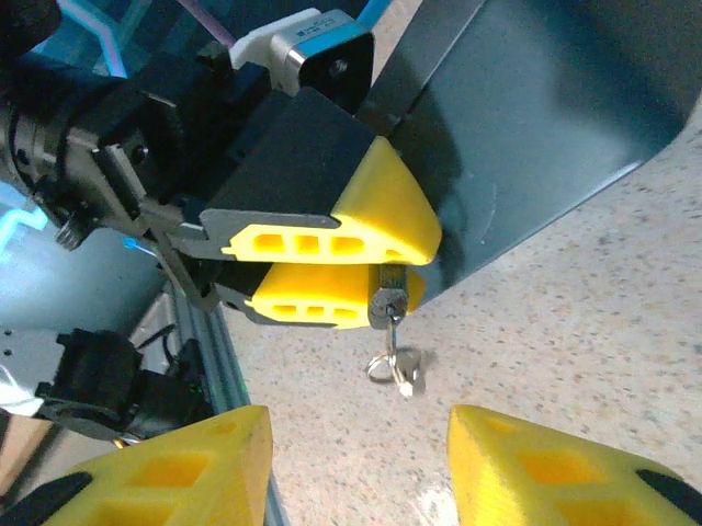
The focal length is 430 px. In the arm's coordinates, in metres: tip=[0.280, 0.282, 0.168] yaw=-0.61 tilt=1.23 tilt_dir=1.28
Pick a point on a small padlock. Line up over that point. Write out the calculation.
Small padlock: pixel (388, 298)
Spot straight below the gripper: (602, 506)
Offset right in the picture ≈ -0.006 m
Offset up in the picture ≈ 0.047 m
Picture right, in the arm's axes = (cos(yaw), sin(yaw)) = (cos(-0.61), sin(-0.61)) = (0.820, -0.573)
Picture up, in the arm's axes = (-sin(yaw), cos(yaw)) = (0.573, 0.820)
Move = offset right * picture right + offset up * picture up = -0.006 * (0.820, -0.573) + 0.047 * (0.573, 0.820) = (0.022, 0.042) m
Target = tip + move = (0.280, 0.282) + (0.022, 0.042) = (0.302, 0.324) m
Length of the move = sqrt(0.022^2 + 0.042^2) = 0.047 m
Lined up before moving (within 0.02 m)? 0.047 >= 0.02, so no
